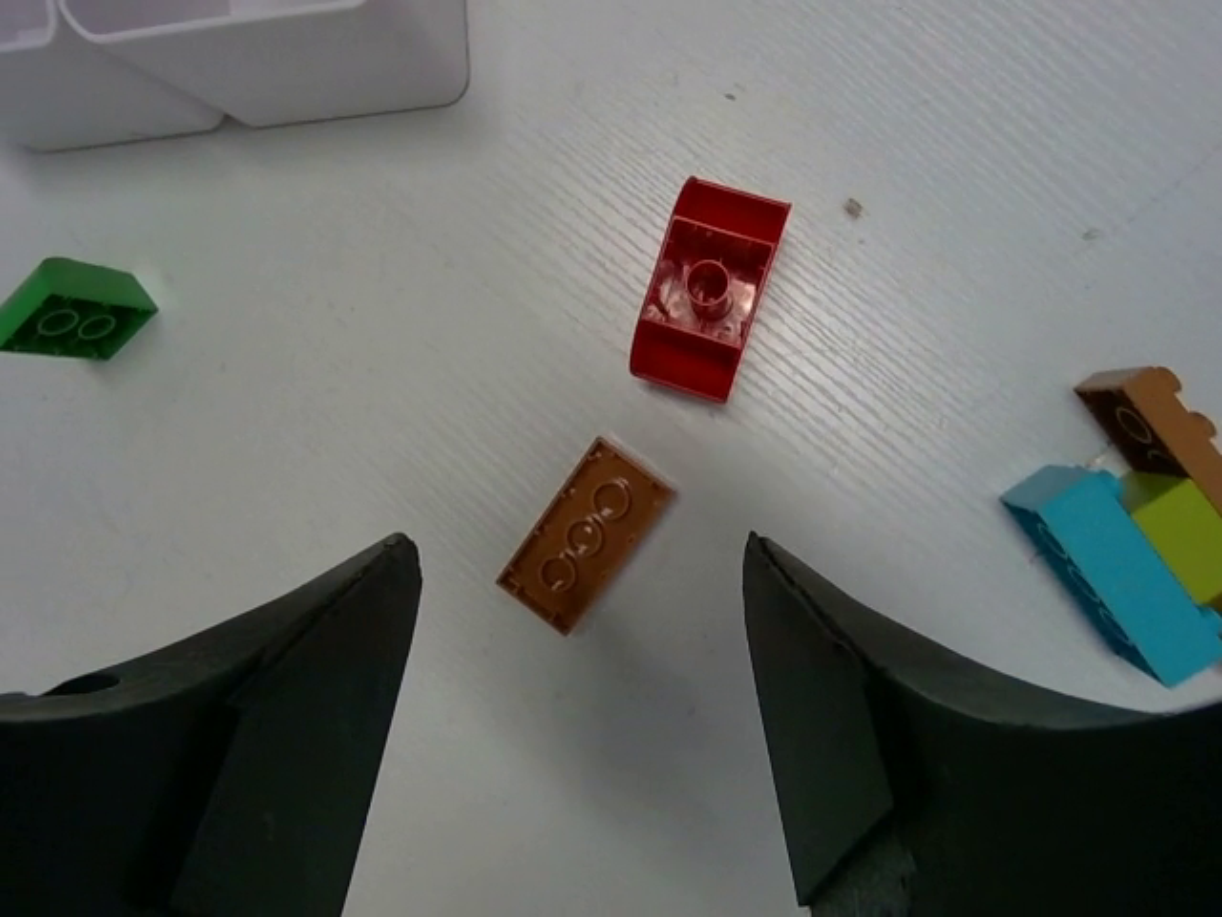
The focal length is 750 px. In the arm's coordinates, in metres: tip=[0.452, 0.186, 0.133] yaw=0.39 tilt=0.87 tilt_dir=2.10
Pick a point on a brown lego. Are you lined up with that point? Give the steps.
Brown lego: at (608, 501)
Where the gripper would land if lowered vertically: (643, 510)
Gap right in the picture ≈ -0.012 m
Gap up in the picture ≈ 0.003 m
Picture right, in the arm's axes = (cos(yaw), sin(yaw)) = (cos(0.39), sin(0.39)) = (0.925, 0.380)
Picture up, in the arm's axes = (-sin(yaw), cos(yaw)) = (-0.380, 0.925)
Move = gap right · picture right + gap up · picture up = -0.012 · (0.925, 0.380) + 0.003 · (-0.380, 0.925) = (-0.012, -0.002) m
Goal = tip + move = (0.452, 0.186) + (-0.012, -0.002) = (0.440, 0.184) m
Length of the move = √((-0.012)² + (-0.002)²) = 0.012 m
Lined up (within 0.02 m)? 0.012 < 0.02, so yes
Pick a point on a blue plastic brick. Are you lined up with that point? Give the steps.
Blue plastic brick: at (1066, 507)
Where the gripper would land if lowered vertically: (643, 510)
Gap right in the picture ≈ 0.125 m
Gap up in the picture ≈ 0.005 m
Picture right, in the arm's axes = (cos(yaw), sin(yaw)) = (cos(0.39), sin(0.39)) = (0.925, 0.380)
Picture up, in the arm's axes = (-sin(yaw), cos(yaw)) = (-0.380, 0.925)
Move = gap right · picture right + gap up · picture up = 0.125 · (0.925, 0.380) + 0.005 · (-0.380, 0.925) = (0.114, 0.052) m
Goal = tip + move = (0.452, 0.186) + (0.114, 0.052) = (0.566, 0.238) m
Length of the move = √(0.114² + 0.052²) = 0.125 m
Lined up (within 0.02 m)? 0.125 ≥ 0.02, so no
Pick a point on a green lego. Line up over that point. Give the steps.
Green lego: at (83, 310)
Where the gripper would land if lowered vertically: (643, 510)
Gap right in the picture ≈ -0.206 m
Gap up in the picture ≈ 0.070 m
Picture right, in the arm's axes = (cos(yaw), sin(yaw)) = (cos(0.39), sin(0.39)) = (0.925, 0.380)
Picture up, in the arm's axes = (-sin(yaw), cos(yaw)) = (-0.380, 0.925)
Move = gap right · picture right + gap up · picture up = -0.206 · (0.925, 0.380) + 0.070 · (-0.380, 0.925) = (-0.217, -0.014) m
Goal = tip + move = (0.452, 0.186) + (-0.217, -0.014) = (0.235, 0.172) m
Length of the move = √((-0.217)² + (-0.014)²) = 0.217 m
Lined up to begin with (within 0.02 m)? 0.217 ≥ 0.02, so no
